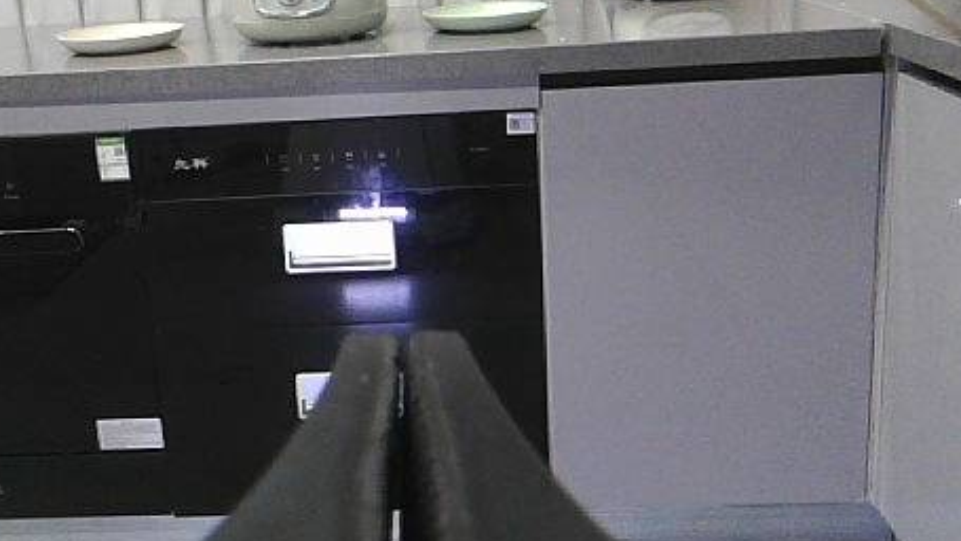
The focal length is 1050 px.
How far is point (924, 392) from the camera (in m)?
1.361
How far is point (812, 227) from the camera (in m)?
1.471
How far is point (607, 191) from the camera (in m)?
1.473
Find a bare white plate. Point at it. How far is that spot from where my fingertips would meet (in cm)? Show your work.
Where the fingertips would meet: at (406, 412), depth ≈ 12.0 cm
Bare white plate: at (102, 39), depth ≈ 160.2 cm
Ahead = object depth - fingertip depth = 160.2 - 12.0 = 148.2 cm
Right of the fingertips ≈ -46.0 cm
Down from the fingertips ≈ -19.8 cm
Distance = √(ahead² + right² + down²) = √(148.2² + (-46.0)² + (-19.8)²) = 156.4 cm
